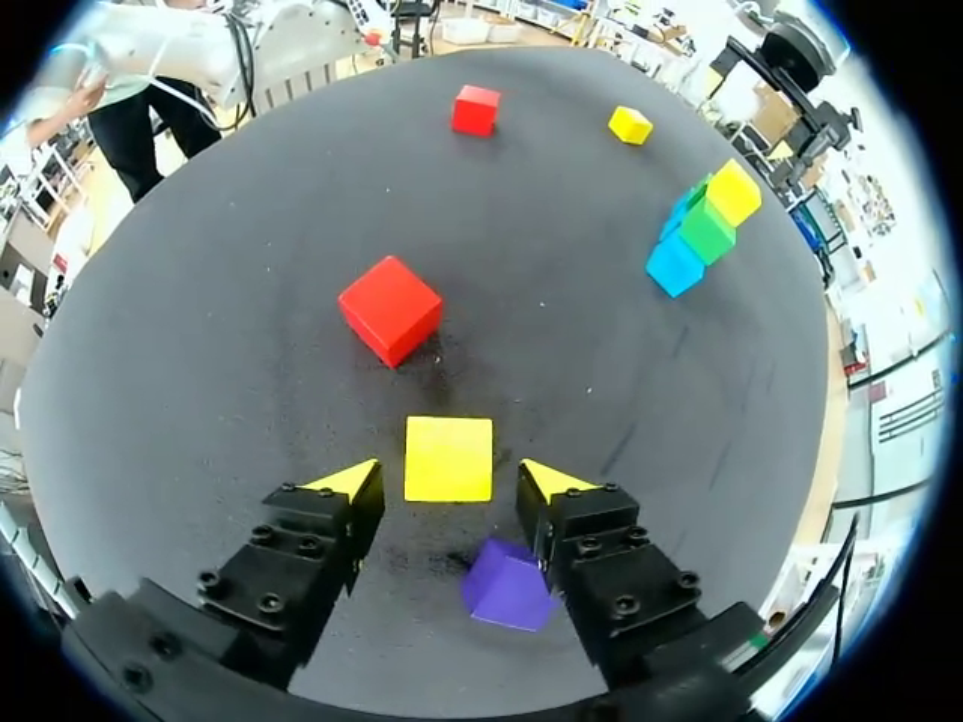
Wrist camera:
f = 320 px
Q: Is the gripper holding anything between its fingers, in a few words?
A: No, nothing is gripped
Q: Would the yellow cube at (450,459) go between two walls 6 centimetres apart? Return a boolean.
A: true
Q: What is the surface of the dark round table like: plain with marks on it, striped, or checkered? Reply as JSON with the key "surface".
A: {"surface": "plain with marks on it"}
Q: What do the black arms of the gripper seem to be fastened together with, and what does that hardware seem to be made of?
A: Screws, seemingly metal
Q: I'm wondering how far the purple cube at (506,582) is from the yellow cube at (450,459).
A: 5.2 centimetres
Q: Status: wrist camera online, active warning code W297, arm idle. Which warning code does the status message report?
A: W297
